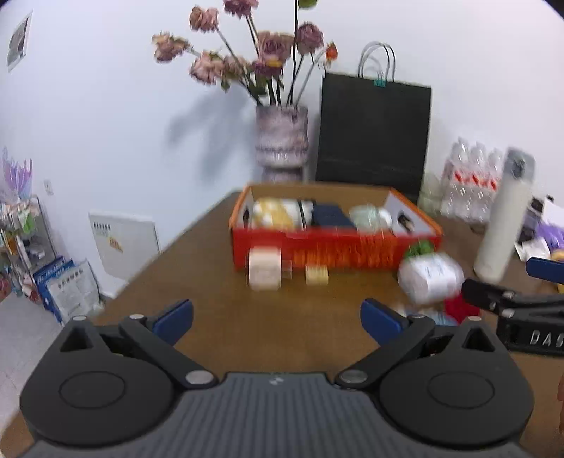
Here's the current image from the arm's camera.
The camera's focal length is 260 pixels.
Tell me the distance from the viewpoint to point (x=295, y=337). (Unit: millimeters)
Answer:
~271 millimetres.
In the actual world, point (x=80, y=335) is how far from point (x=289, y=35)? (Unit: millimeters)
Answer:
~536 millimetres.
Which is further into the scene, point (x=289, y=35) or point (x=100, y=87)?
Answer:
Point (x=100, y=87).
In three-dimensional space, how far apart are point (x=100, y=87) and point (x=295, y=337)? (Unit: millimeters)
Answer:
~1049 millimetres.
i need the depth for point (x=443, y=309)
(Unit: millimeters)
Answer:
~299 millimetres.
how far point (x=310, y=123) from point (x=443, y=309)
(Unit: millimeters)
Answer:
~536 millimetres.
